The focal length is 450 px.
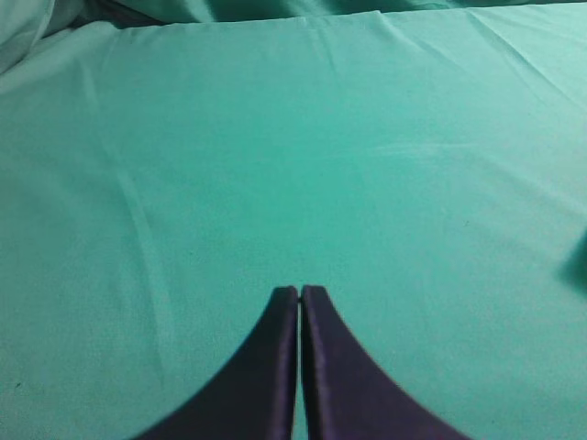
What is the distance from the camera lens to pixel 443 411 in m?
0.22

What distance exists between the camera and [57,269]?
30.7 cm

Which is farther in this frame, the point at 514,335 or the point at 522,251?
the point at 522,251

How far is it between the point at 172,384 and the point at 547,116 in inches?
15.40

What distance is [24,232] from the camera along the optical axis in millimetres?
331

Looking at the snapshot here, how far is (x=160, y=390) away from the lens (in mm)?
243

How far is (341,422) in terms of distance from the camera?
63mm

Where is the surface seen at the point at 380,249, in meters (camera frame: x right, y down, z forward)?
(0.059, 0.030, 0.307)

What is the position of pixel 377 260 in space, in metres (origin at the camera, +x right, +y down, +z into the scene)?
(0.056, 0.037, 0.300)

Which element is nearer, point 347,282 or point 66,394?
point 66,394

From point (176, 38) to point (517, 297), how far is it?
476 millimetres

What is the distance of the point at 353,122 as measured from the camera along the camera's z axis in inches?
16.49

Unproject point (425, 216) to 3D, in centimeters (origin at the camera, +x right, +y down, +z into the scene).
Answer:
(9.6, 0.9, 32.8)

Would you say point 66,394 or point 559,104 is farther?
point 559,104

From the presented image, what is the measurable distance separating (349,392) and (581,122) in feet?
1.44

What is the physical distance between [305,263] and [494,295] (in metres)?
0.12

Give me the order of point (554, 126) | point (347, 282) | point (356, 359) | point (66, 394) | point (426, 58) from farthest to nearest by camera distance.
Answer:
point (426, 58) > point (554, 126) > point (347, 282) > point (66, 394) > point (356, 359)

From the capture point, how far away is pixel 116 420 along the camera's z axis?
23.4 centimetres

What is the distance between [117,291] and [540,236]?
0.934ft

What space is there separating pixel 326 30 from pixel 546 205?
1.134 feet

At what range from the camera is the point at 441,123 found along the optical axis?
0.42 metres

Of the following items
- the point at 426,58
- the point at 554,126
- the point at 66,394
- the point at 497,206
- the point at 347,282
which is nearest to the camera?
the point at 66,394

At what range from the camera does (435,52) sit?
20.35 inches
